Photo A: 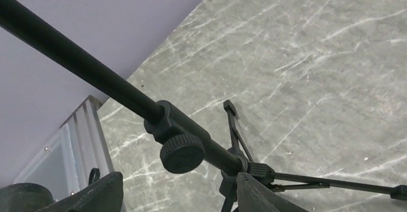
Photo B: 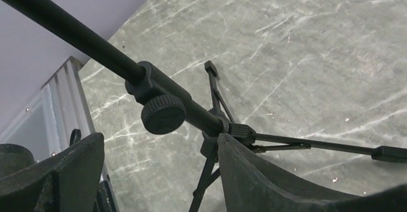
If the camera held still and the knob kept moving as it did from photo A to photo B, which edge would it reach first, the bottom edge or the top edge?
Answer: The top edge
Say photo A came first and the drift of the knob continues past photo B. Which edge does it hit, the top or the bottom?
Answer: The top
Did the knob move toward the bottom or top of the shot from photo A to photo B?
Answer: Top
